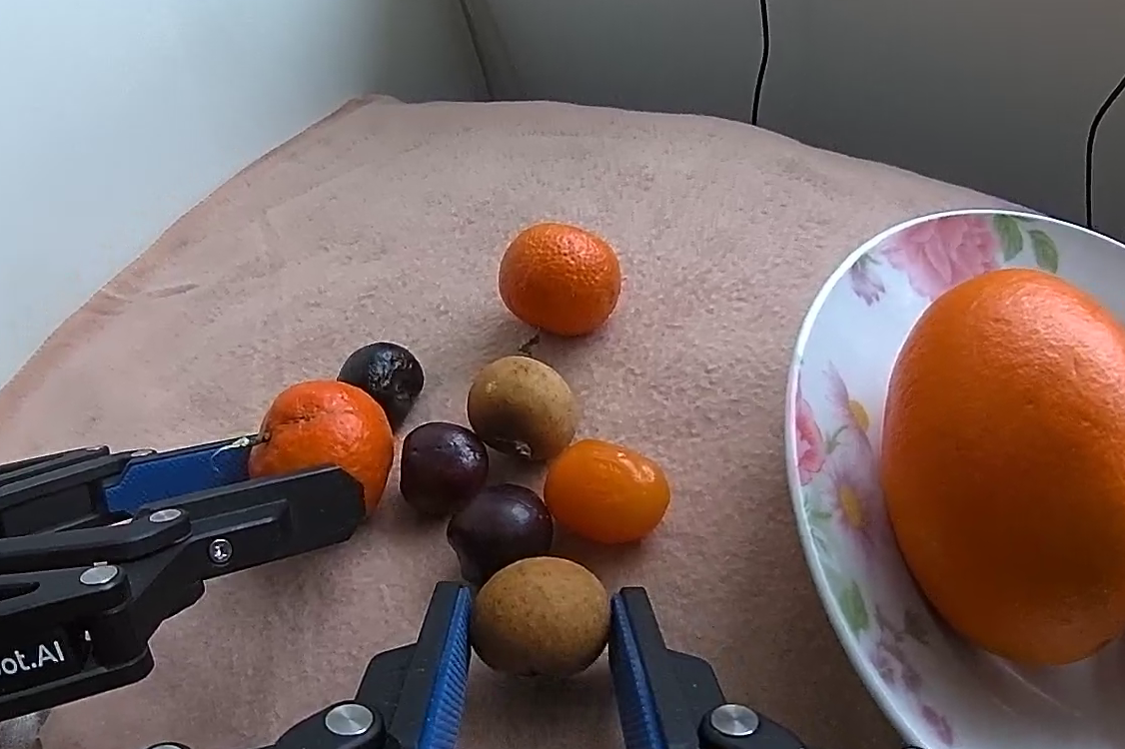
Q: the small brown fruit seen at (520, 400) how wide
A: About 2.9 cm.
